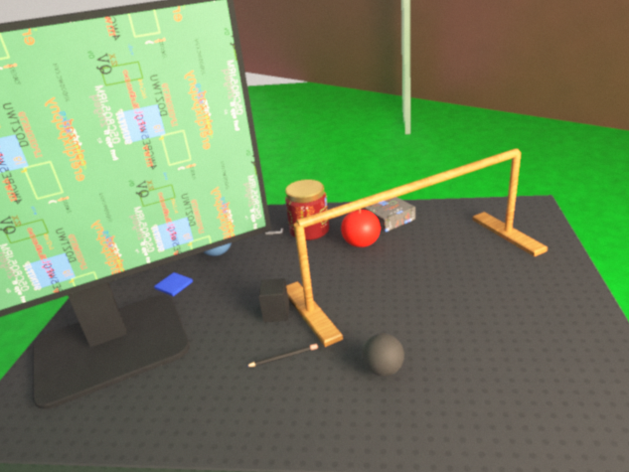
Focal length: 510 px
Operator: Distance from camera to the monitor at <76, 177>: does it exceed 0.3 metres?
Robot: Yes
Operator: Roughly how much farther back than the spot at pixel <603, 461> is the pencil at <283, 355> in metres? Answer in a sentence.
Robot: I'd say 0.186 metres.
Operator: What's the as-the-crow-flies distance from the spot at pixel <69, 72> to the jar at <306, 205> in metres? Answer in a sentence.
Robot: I get 0.473 metres.
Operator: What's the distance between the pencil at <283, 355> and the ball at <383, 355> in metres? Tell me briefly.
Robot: Around 0.156 metres.
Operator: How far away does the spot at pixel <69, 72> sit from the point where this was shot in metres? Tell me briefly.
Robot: Somewhere near 0.616 metres.
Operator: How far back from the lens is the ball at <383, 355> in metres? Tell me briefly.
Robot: Roughly 0.667 metres.
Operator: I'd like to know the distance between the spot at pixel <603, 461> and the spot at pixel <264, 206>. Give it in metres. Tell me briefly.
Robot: Around 0.558 metres, point to point.
